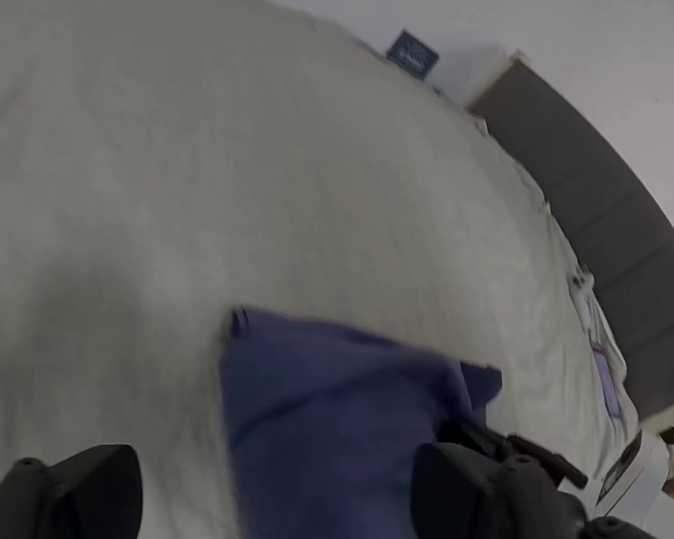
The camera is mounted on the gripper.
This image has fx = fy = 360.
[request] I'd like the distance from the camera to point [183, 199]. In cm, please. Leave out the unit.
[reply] 21.2
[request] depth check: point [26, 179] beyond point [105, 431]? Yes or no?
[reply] Yes.
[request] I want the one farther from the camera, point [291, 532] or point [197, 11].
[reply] point [197, 11]
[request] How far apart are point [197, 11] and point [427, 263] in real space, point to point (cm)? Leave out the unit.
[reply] 47.0
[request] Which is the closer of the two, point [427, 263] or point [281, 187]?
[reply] point [281, 187]
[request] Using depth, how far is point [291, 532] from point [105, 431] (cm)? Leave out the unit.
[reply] 9.9
